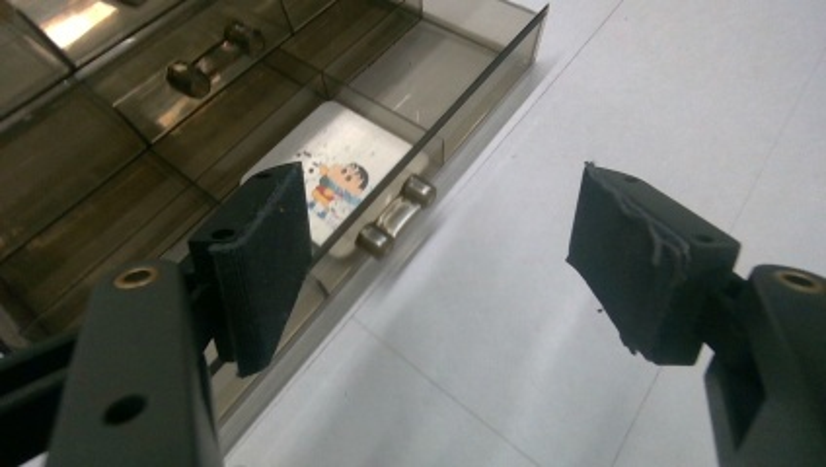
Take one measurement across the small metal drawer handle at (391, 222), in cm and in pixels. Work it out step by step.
Real size ≈ 3.3 cm
Edges: (366, 250), (428, 182)
Size in pixels = √((428 - 366)² + (250 - 182)²) = 92 px
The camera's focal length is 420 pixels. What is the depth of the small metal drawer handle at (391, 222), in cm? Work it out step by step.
Distance = focal length · real size / size in pixels = 420 · 3.3 / 92 = 15.1 cm
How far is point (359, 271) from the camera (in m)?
0.159
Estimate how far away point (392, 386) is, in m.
0.138
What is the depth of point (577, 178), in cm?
17.2
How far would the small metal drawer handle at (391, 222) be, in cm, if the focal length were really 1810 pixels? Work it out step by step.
Distance = focal length · real size / size in pixels = 1810 · 3.3 / 92 = 64.9 cm
